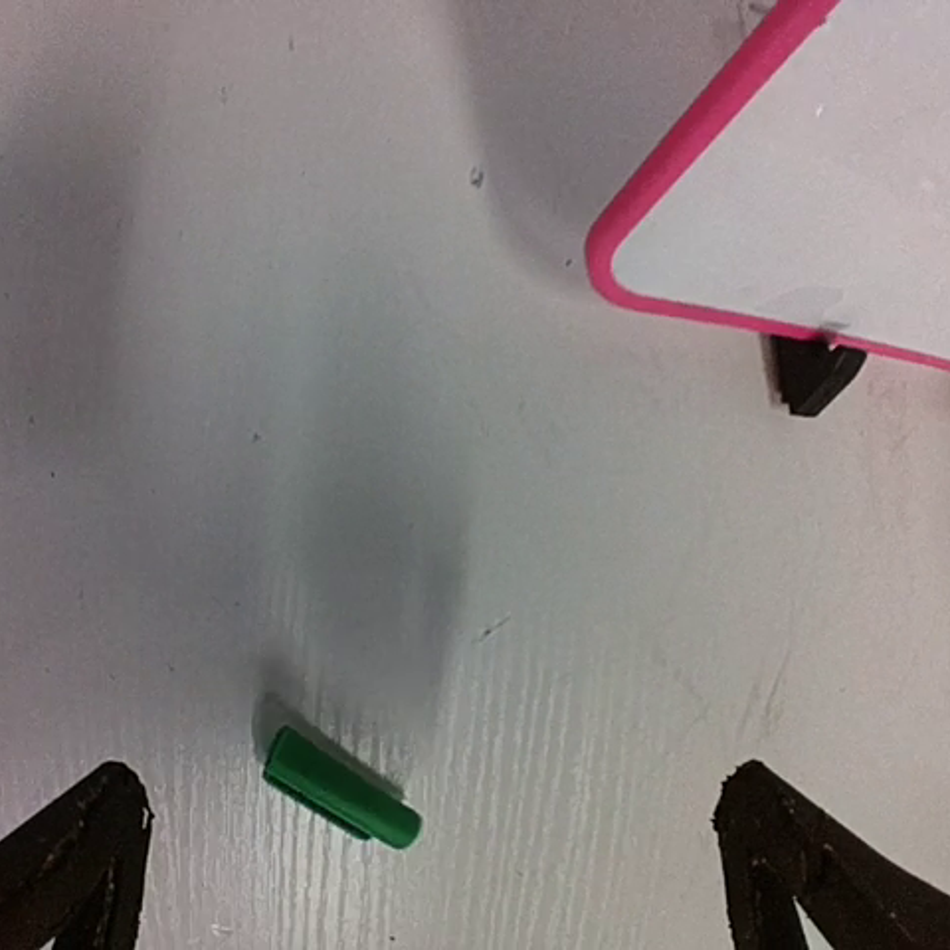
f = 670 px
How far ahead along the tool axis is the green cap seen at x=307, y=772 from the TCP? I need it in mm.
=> 35
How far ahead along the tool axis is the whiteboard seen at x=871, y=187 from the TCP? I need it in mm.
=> 74
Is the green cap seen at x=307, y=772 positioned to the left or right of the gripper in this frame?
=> left
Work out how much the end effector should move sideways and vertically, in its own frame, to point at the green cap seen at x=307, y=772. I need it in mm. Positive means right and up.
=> (-30, -38)
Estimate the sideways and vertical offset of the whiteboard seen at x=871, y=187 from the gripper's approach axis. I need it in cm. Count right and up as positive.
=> (9.6, 9.1)
